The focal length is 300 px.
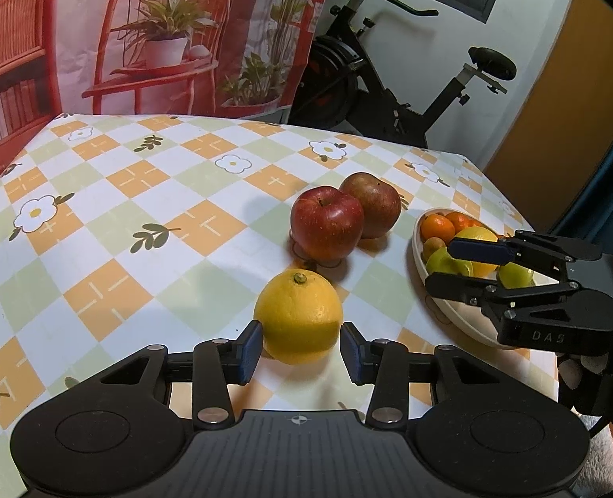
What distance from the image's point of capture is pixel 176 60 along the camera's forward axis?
65.3cm

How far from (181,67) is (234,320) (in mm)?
813

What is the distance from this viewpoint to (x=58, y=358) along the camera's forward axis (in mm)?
138

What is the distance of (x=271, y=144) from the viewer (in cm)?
39.2

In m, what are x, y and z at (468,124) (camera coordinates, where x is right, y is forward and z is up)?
(0.800, 1.217, 0.619)

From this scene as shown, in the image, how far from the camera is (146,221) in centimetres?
24.2

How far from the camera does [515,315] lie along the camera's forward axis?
0.127 meters

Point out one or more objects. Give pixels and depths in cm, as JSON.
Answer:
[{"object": "lemon", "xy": [299, 317], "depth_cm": 14.8}]

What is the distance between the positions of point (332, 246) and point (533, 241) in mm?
177

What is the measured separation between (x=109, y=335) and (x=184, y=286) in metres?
0.070

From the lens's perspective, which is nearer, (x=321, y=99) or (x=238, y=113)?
(x=238, y=113)

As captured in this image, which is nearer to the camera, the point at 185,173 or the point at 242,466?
the point at 242,466

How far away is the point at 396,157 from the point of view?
48.0 centimetres

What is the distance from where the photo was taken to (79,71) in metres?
0.430

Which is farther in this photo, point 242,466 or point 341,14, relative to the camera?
point 341,14

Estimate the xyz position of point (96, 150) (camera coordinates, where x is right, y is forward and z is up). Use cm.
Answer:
(-26.6, 29.2, 12.8)

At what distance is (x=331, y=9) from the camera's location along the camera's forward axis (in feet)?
3.310

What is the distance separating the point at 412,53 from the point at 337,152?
3.971ft
